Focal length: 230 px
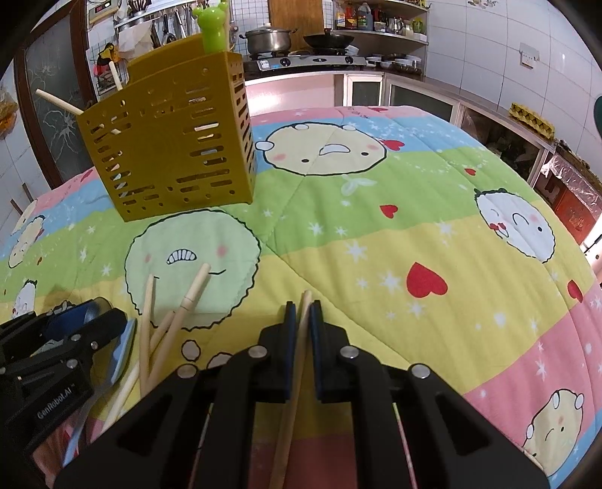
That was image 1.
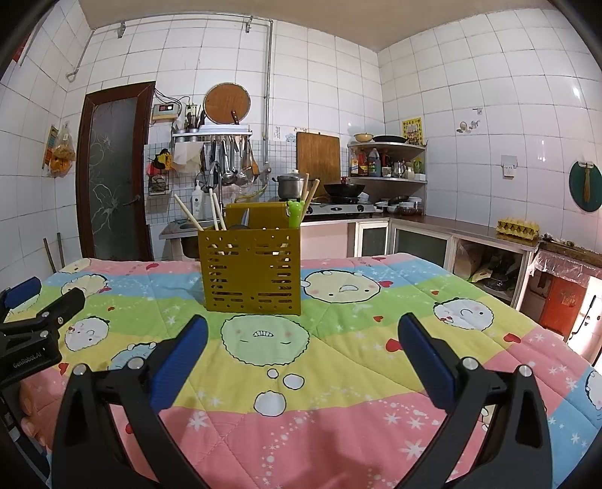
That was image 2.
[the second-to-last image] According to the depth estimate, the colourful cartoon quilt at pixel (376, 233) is 15.5 cm from the camera.
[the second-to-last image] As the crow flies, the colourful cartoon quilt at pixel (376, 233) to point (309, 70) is 120.1 cm.
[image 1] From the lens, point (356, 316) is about 12.0 cm away.
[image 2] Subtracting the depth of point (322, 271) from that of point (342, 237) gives 106.4 cm.
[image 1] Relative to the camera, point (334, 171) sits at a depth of 21.0 cm.
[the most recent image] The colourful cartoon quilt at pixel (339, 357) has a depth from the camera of 23.9 cm.
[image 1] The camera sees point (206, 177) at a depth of 17.8 cm.
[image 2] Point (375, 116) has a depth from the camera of 212.2 cm.
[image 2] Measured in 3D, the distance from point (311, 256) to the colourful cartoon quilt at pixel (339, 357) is 124.6 cm.
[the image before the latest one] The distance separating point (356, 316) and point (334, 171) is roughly 14.1 cm.
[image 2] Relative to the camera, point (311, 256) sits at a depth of 148.3 cm.
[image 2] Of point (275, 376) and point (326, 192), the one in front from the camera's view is point (275, 376).
